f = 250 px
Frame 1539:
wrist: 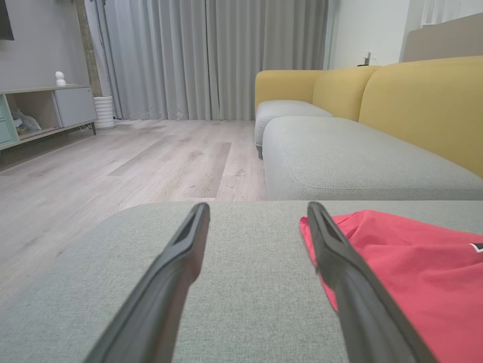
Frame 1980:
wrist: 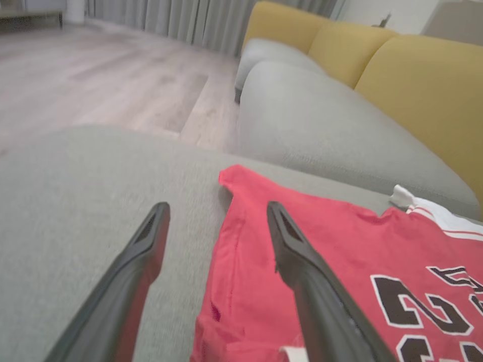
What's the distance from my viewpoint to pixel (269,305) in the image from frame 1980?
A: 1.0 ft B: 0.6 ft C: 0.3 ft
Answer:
B
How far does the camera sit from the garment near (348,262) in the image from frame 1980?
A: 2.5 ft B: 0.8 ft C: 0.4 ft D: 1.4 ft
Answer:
B
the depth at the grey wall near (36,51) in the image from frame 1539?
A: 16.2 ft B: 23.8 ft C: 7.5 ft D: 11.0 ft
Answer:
C
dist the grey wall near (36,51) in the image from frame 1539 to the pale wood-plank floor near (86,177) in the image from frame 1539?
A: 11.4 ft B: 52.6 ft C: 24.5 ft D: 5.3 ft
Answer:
D
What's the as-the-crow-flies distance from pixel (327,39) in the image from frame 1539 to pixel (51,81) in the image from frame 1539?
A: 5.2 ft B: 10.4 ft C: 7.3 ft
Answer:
B
